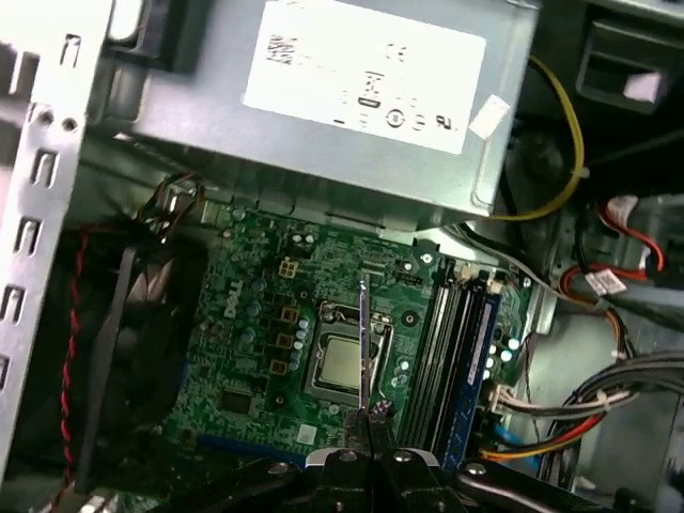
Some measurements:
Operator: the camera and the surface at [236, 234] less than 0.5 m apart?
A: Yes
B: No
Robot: A
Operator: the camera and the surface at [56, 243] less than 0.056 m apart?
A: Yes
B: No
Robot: B
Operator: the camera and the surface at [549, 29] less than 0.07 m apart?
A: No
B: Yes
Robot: A
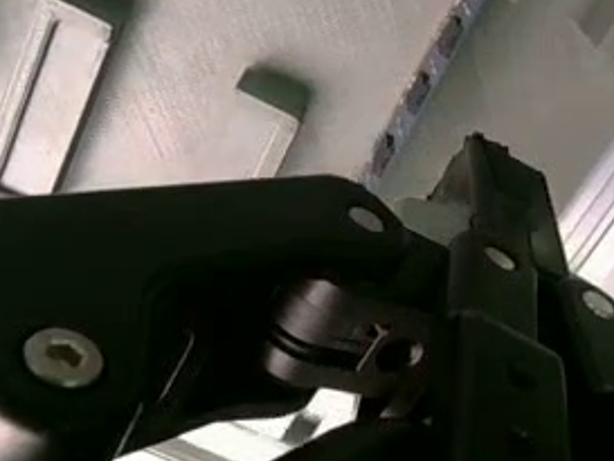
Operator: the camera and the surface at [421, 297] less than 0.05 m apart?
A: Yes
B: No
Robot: B
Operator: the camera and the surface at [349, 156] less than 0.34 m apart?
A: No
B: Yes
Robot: B
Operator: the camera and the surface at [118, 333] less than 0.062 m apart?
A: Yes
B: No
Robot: B
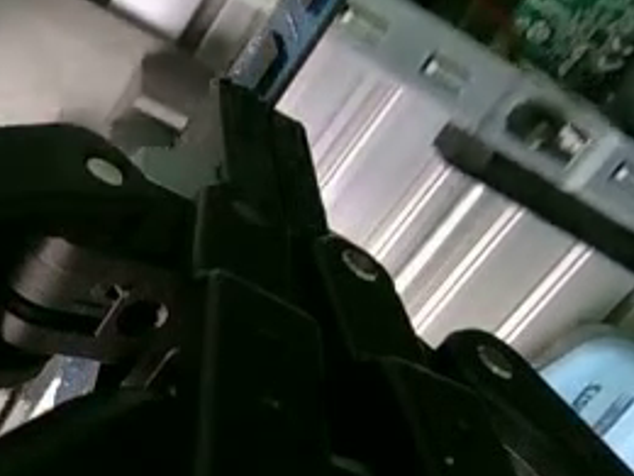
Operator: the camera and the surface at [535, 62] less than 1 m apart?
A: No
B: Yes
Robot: B
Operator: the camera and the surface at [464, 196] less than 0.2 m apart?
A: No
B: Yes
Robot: A
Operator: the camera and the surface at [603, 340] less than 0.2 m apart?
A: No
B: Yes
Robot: A
